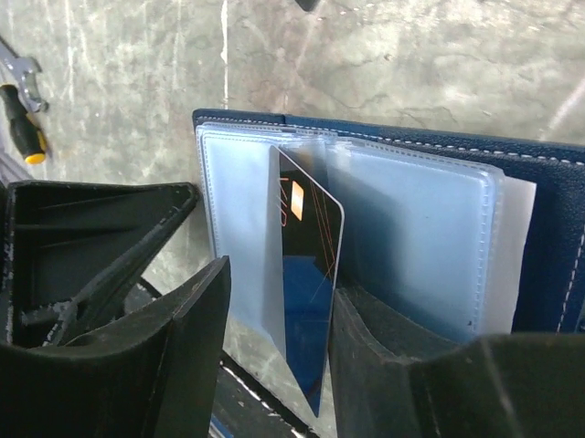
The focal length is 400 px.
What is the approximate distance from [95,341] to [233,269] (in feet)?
0.336

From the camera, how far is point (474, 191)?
8.9 centimetres

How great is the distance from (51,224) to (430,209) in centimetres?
15.9

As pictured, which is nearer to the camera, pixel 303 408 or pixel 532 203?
pixel 532 203

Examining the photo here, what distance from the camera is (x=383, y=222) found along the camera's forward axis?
0.111 m

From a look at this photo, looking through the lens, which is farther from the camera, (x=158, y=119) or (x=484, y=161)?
(x=158, y=119)

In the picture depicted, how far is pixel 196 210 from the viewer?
0.219 meters

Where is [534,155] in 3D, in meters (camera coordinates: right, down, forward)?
(0.057, -0.015, 0.093)

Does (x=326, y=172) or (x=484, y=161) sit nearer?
(x=484, y=161)

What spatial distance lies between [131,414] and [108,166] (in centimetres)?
26.4

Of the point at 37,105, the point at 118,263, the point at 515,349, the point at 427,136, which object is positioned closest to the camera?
the point at 515,349

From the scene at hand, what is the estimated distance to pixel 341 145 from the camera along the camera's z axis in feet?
0.379

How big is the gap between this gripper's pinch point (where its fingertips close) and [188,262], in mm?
111

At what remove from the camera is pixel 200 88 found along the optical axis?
0.184 m

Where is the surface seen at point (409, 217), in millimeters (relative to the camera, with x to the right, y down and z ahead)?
(31, 0, 104)

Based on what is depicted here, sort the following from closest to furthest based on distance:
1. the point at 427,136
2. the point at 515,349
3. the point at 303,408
1. the point at 515,349
2. the point at 427,136
3. the point at 303,408

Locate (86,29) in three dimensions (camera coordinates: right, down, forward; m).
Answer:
(-0.133, -0.122, 0.251)

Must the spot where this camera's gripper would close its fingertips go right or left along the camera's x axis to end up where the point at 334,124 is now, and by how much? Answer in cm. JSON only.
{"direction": "right", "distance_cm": 2.1}

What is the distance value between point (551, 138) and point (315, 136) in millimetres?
63

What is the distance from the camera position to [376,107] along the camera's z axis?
0.123 m

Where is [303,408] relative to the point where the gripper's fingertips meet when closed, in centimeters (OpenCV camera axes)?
(1.2, 7.8, 5.2)

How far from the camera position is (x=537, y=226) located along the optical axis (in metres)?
0.094

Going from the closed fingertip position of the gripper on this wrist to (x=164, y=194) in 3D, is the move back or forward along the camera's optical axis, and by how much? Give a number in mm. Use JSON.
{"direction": "forward", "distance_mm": 52}

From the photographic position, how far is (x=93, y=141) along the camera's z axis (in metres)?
0.299

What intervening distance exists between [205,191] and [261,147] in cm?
4.4

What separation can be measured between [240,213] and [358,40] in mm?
76

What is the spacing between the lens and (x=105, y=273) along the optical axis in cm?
16.8
